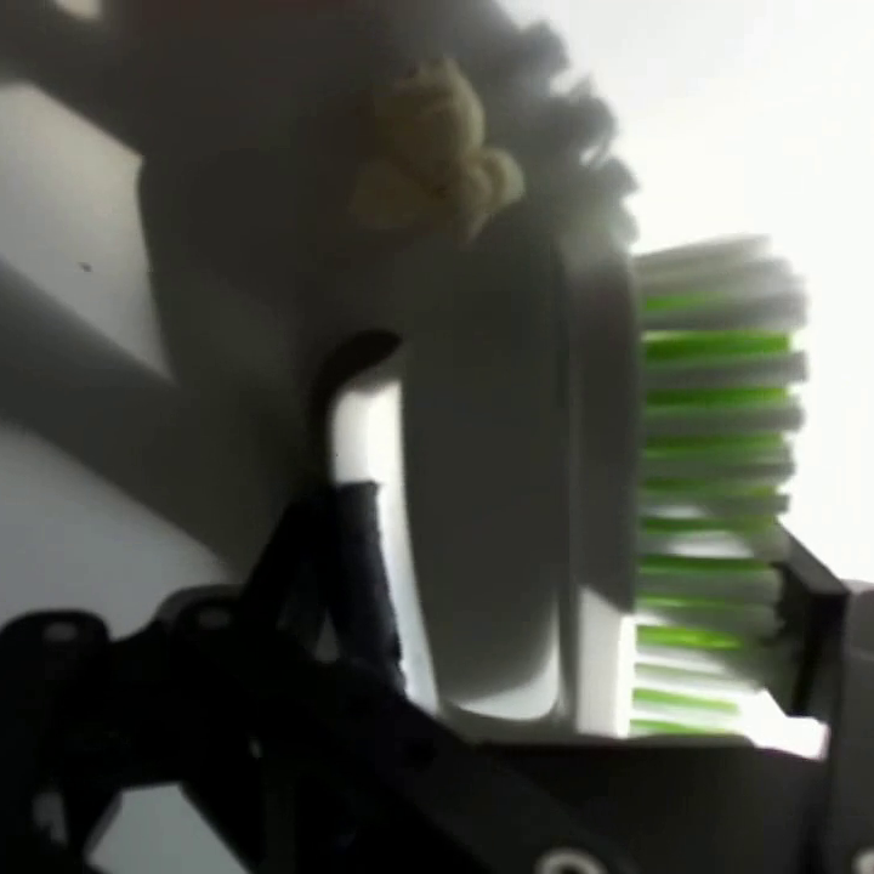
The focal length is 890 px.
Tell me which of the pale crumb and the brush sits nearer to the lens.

the pale crumb

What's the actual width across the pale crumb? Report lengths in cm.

around 2.2cm

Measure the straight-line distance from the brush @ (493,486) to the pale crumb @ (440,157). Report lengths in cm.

around 5.7cm

